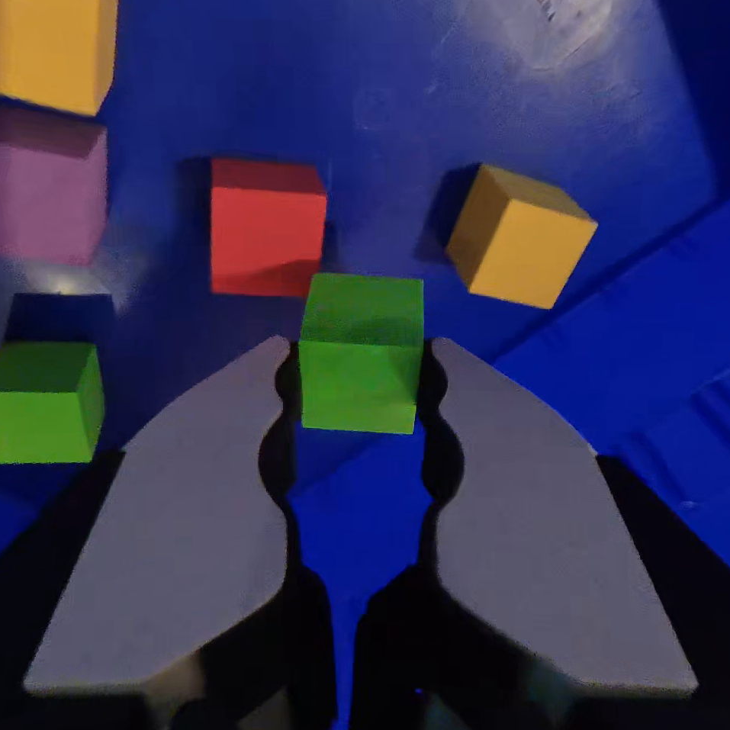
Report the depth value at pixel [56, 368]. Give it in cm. 16.6 centimetres
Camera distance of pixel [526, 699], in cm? 6.5 centimetres
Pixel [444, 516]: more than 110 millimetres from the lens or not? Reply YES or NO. NO
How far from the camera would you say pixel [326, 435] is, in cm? 21.6 centimetres
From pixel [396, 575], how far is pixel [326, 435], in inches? 2.1 inches
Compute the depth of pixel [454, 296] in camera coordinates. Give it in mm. 191 millimetres
